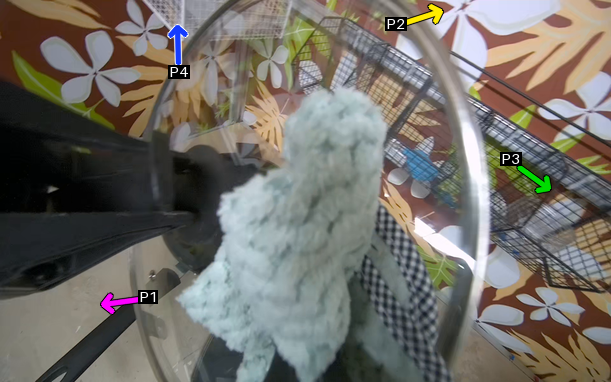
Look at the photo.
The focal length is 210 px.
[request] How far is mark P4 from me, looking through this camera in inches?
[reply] 14.1 inches
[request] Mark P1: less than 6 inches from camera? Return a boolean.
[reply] false
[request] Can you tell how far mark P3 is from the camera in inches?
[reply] 15.4 inches
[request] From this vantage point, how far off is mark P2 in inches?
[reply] 15.0 inches
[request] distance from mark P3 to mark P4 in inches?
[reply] 27.8 inches
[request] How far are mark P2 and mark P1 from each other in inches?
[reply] 29.5 inches
